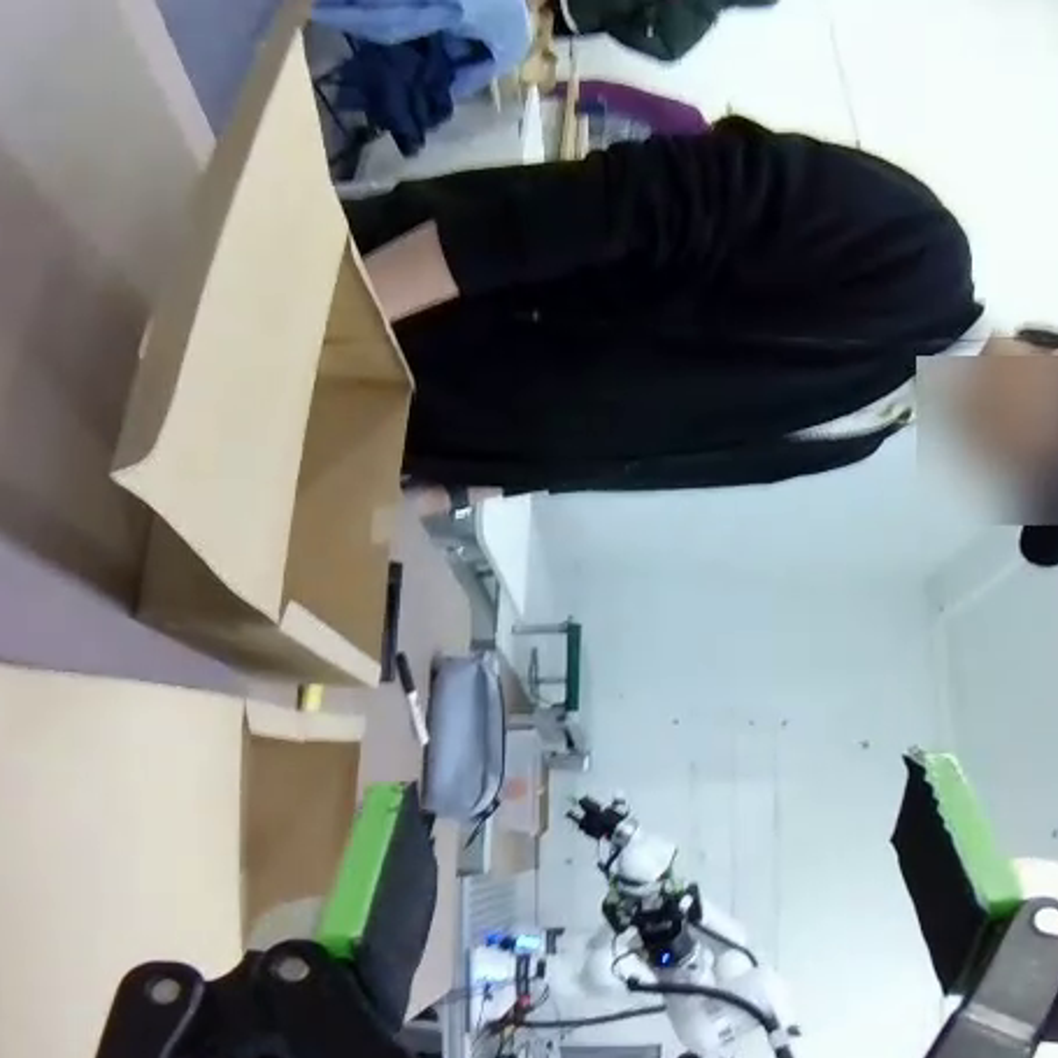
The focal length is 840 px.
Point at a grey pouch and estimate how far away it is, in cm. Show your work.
Position in the image: (466, 710)
Endpoints: (462, 656), (462, 819)
Size in the image = 819 − 656 = 163 px
Physical size ≈ 21.2 cm
Distance = focal length × physical size ÷ size in the image = 840 × 21.2 ÷ 163 = 109.3 cm
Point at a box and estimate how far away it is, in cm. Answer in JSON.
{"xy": [263, 429], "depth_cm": 34.2}
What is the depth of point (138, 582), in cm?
39.5
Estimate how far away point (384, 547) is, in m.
0.594
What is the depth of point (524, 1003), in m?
2.163
